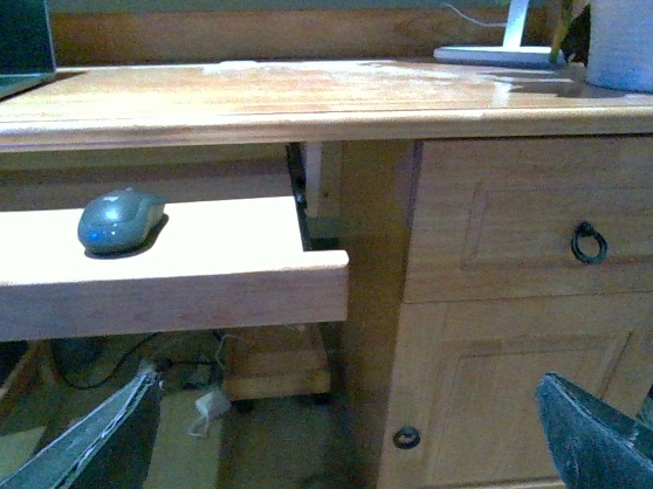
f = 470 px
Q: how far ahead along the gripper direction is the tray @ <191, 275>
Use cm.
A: 19.6 centimeters.
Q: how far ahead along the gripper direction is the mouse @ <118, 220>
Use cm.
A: 25.3 centimeters.
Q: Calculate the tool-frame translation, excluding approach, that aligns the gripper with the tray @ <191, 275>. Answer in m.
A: 0.085 meters to the left and 0.079 meters down.
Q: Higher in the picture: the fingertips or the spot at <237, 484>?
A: The fingertips.
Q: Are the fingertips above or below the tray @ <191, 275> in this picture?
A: Below.
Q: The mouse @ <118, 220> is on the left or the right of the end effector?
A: Left.
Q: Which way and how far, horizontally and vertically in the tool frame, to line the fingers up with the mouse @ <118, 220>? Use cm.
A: 15.1 centimeters to the left and 6.3 centimeters down.
